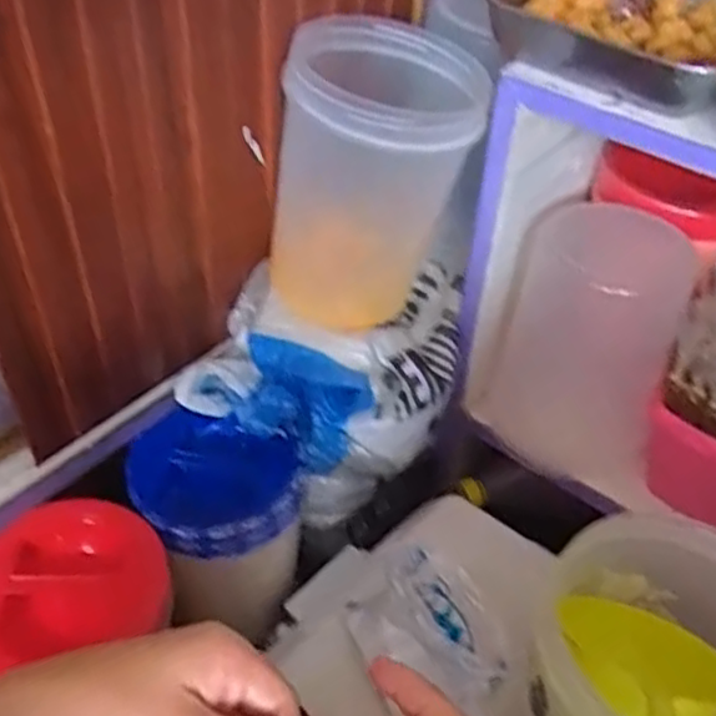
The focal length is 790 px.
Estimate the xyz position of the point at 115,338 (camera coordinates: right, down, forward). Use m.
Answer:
(-0.225, -0.018, 0.730)

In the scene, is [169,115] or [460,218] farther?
[460,218]

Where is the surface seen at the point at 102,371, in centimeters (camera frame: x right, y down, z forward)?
(-24.0, 1.2, 74.1)

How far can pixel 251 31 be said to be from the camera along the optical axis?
650mm

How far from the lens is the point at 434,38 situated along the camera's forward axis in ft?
2.354

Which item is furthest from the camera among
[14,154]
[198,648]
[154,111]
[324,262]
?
[324,262]

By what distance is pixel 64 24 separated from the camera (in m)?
0.512

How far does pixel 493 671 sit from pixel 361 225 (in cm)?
37.1

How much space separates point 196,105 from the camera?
0.655 metres

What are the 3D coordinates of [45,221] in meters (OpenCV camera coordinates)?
(-0.233, -0.102, 0.588)

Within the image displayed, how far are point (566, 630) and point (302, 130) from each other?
414 millimetres

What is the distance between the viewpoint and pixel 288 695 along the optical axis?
12.79 inches

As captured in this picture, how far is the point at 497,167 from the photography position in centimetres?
64.6

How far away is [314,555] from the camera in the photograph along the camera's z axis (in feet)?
2.914

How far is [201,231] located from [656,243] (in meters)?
0.415

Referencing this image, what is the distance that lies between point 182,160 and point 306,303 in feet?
0.576

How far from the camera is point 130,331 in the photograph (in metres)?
0.734

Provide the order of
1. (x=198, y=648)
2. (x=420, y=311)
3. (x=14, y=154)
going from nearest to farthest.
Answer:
(x=198, y=648), (x=14, y=154), (x=420, y=311)

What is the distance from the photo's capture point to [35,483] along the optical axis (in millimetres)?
671

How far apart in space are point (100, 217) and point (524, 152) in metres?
0.363

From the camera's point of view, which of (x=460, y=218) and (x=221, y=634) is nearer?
(x=221, y=634)

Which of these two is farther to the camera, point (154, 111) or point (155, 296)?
point (155, 296)

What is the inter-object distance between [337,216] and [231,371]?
19.2 cm
